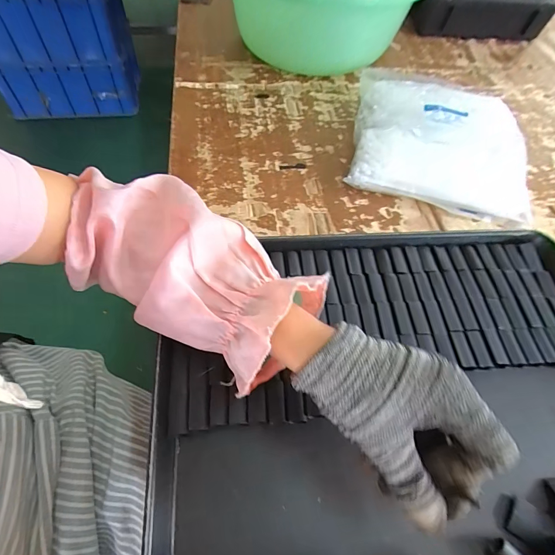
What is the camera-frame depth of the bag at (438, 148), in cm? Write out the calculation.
Edges: (354, 123), (527, 167)
Actual span across the line of sight ≈ 22.1 cm
Apparent span = √((527 − 354)² + (167 − 123)²) = 179 px
Focal length ≈ 330 px
Depth = focal length × actual span / apparent span = 330 × 22.1 / 179 = 40.7 cm
